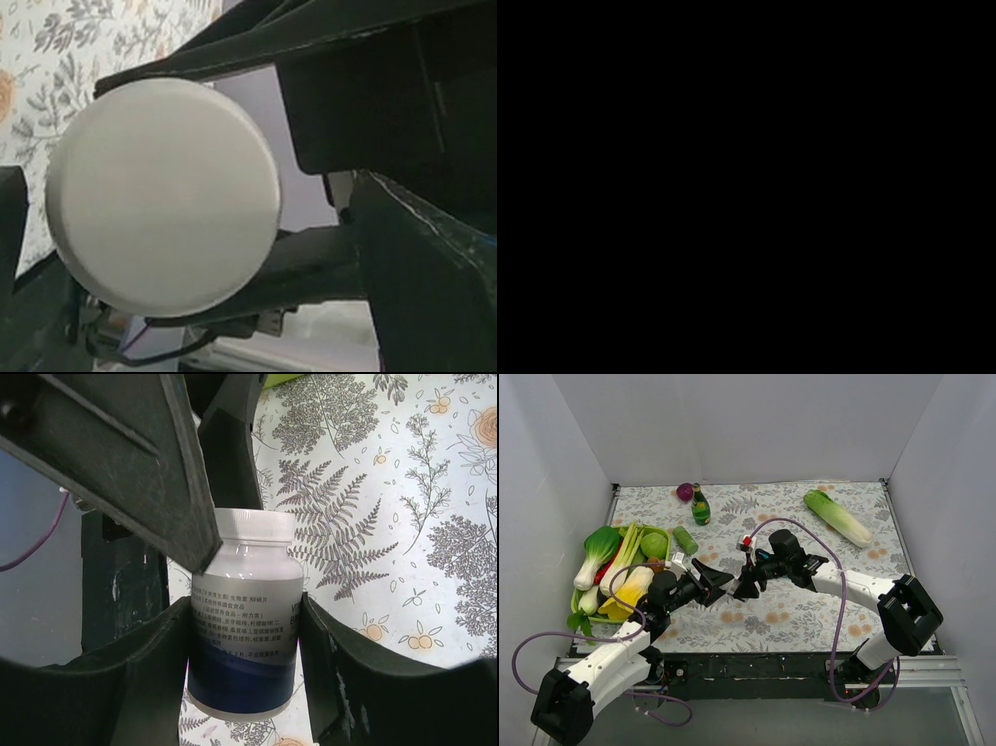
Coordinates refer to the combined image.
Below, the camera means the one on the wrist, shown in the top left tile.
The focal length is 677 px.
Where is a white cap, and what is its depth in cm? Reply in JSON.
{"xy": [162, 197], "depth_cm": 12.0}
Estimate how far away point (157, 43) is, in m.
0.573
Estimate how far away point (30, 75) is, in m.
0.378
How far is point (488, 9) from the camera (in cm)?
18.2
